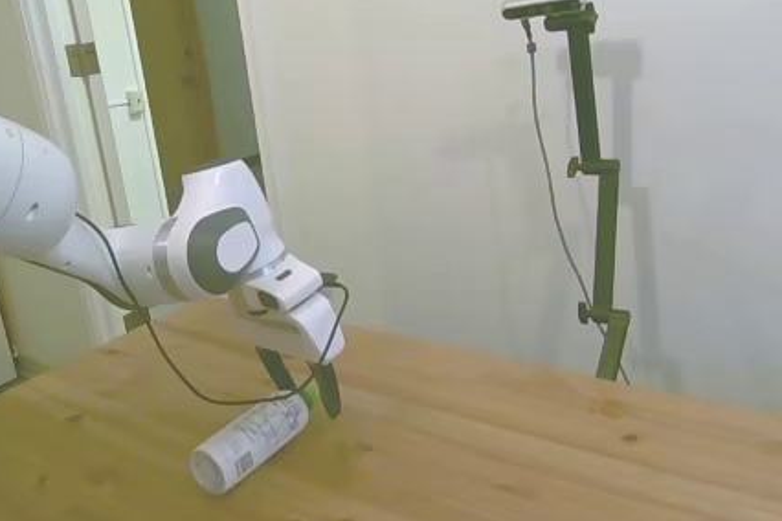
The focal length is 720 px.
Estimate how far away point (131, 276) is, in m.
0.780
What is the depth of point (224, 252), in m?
0.754
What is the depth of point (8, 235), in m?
0.569
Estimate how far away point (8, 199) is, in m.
0.550
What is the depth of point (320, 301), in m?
0.828
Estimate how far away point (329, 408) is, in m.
0.891
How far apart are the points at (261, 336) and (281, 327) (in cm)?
6.3
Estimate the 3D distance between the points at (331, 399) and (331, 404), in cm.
0.8
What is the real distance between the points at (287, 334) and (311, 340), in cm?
5.4
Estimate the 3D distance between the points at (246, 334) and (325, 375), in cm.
13.1
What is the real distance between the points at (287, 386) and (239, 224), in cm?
29.0
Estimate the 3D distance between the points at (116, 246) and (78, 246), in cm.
5.6
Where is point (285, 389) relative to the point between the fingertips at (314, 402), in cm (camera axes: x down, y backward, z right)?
-1.2, -2.0, -3.9
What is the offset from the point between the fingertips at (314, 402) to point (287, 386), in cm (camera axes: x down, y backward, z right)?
-1.6, -2.2, -3.7
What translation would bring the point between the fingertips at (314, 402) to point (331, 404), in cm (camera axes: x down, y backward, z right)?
-1.0, 4.8, 2.0
